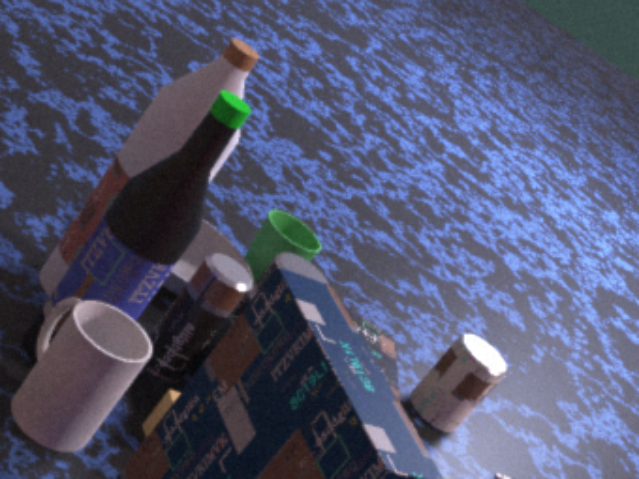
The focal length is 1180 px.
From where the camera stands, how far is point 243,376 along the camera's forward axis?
851 mm

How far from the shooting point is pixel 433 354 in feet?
5.449

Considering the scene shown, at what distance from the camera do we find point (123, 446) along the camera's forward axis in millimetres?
1048

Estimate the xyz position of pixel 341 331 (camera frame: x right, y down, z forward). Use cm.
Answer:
(1.5, 6.5, 83.6)

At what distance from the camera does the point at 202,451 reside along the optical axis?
86.2cm

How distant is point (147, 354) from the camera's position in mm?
983

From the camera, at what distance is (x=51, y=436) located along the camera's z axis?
3.206 feet

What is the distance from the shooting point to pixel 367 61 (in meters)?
2.874

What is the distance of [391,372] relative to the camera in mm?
1464

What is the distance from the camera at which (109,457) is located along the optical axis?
1023 mm
